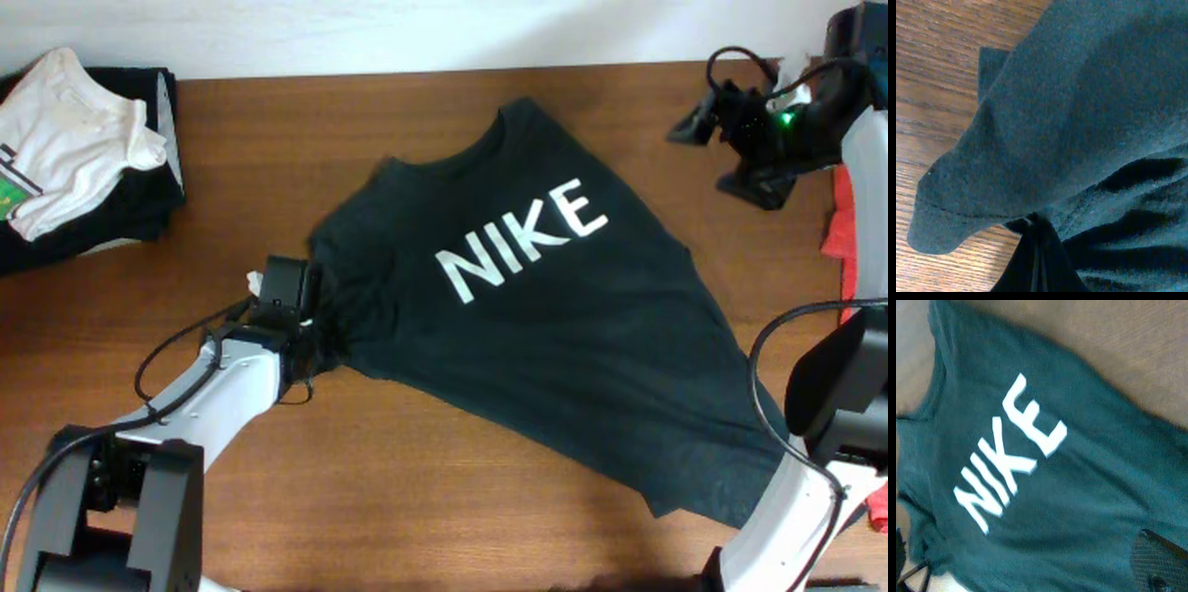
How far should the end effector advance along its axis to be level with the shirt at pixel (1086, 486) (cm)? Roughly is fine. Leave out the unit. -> 16
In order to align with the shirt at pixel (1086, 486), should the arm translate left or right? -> right
